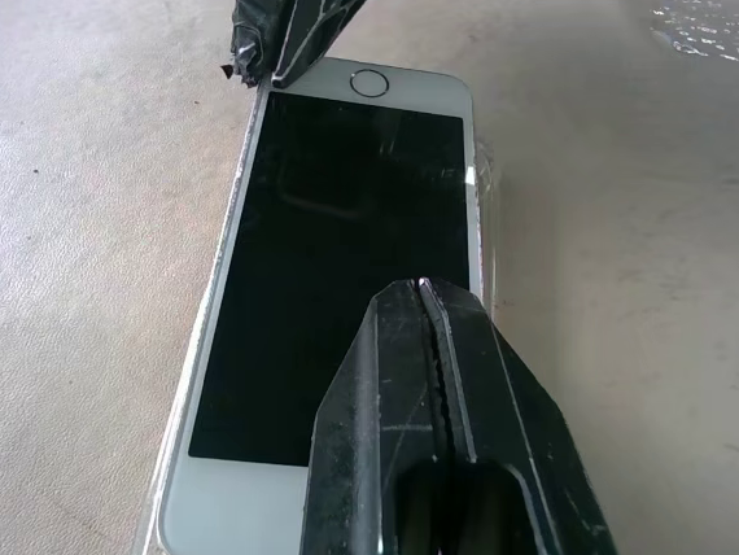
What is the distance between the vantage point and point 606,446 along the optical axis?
0.336 ft

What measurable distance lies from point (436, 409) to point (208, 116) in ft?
0.38

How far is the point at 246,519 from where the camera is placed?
81mm

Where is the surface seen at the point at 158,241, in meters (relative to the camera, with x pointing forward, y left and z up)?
(0.120, 0.050, 0.008)

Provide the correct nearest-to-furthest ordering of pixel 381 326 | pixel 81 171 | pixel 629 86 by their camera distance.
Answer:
1. pixel 381 326
2. pixel 81 171
3. pixel 629 86

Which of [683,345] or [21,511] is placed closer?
[21,511]

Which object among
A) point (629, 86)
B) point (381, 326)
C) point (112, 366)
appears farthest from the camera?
point (629, 86)

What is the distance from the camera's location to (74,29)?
16.0 cm

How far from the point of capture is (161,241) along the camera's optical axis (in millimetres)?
120

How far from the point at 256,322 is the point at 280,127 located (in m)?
0.05

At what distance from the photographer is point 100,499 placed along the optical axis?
9.3 centimetres

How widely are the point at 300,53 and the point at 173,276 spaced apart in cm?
5.9

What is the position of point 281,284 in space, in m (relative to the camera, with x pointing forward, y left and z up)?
(0.105, 0.018, -0.001)

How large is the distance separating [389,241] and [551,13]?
5.04 inches

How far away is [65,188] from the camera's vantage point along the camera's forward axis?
0.418 feet

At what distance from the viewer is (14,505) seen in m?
0.09

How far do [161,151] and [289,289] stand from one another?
0.06m

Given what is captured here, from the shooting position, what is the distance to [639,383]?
0.361 ft

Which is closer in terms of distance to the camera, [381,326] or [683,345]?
[381,326]

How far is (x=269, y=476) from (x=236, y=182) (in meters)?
0.06

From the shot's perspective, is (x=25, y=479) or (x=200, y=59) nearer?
(x=25, y=479)

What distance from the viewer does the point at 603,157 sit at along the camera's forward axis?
0.14 metres

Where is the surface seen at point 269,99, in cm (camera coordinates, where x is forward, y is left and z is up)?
(12.3, 2.4, 4.3)
